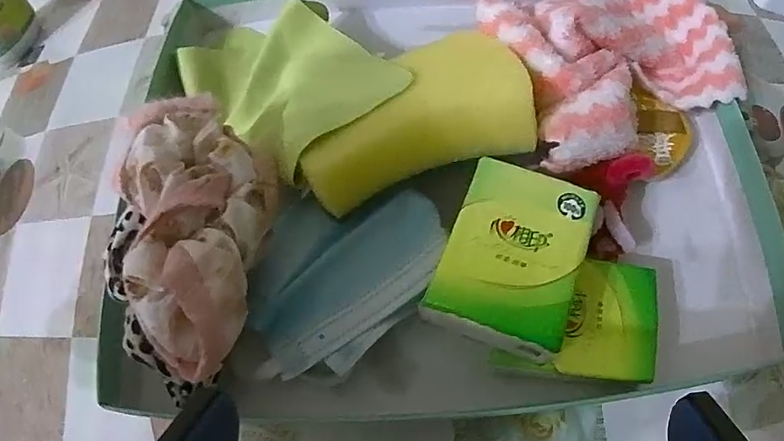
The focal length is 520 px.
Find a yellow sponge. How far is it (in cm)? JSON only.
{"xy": [464, 104], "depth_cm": 19.0}
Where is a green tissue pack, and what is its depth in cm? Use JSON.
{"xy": [502, 284], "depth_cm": 16.6}
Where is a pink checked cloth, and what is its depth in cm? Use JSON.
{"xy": [582, 48], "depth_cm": 21.1}
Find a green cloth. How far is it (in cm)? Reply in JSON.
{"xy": [296, 82], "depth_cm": 22.6}
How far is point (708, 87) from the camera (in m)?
0.229
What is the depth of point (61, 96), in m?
0.264
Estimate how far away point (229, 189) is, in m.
0.169
